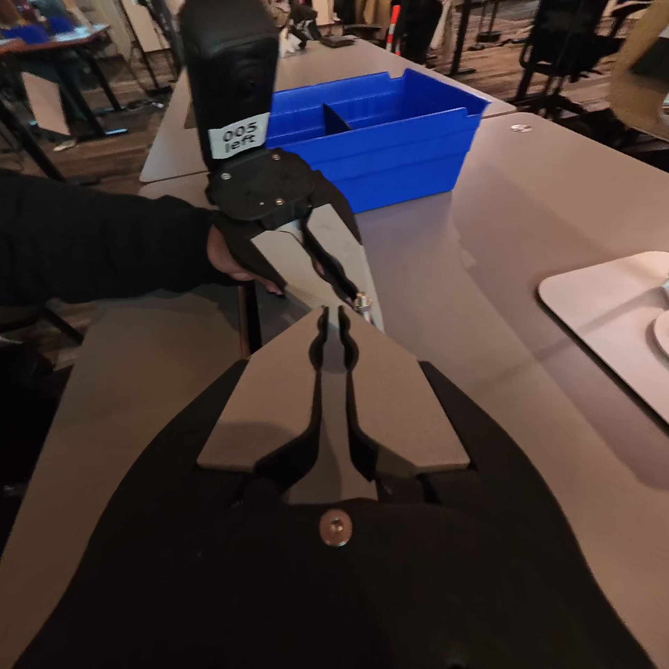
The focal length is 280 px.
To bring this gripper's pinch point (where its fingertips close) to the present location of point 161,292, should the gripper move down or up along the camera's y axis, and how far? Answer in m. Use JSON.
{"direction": "up", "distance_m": 0.033}

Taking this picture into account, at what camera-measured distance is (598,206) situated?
1.165 feet

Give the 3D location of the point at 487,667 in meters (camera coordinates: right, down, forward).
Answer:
(0.020, 0.043, 0.036)

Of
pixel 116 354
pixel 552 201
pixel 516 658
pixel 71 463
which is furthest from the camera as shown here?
pixel 552 201

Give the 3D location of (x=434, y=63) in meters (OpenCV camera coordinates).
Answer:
(1.312, -3.544, 3.677)

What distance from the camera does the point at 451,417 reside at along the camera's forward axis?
0.08 meters

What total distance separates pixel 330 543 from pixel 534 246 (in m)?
0.38

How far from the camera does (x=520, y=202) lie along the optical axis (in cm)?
37.4

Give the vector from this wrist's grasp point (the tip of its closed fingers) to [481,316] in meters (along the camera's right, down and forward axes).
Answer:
(0.139, -0.002, 0.112)

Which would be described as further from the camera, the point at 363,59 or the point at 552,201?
the point at 363,59

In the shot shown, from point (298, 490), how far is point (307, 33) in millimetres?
2072

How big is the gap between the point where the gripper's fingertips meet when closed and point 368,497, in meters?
0.13

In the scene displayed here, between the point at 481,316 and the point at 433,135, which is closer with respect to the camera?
the point at 481,316

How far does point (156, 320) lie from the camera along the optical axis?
0.968 ft

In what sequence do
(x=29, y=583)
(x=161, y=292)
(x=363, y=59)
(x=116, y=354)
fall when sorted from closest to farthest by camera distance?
(x=29, y=583), (x=116, y=354), (x=161, y=292), (x=363, y=59)

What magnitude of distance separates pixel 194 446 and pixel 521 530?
0.07 m

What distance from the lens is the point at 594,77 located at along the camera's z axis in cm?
286.7

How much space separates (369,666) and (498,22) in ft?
24.47

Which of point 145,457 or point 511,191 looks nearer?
point 145,457

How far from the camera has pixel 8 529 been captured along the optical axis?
253 millimetres

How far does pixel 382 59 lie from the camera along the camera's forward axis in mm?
949

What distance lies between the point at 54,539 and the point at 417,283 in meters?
0.35

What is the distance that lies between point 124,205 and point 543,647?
391 millimetres

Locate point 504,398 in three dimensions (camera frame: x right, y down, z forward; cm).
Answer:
(13.1, 4.9, 21.6)

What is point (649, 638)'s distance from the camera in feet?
0.45

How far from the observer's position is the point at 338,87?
0.43 metres

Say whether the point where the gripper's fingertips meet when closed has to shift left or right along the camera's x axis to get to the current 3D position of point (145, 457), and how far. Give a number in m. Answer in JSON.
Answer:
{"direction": "left", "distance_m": 0.043}
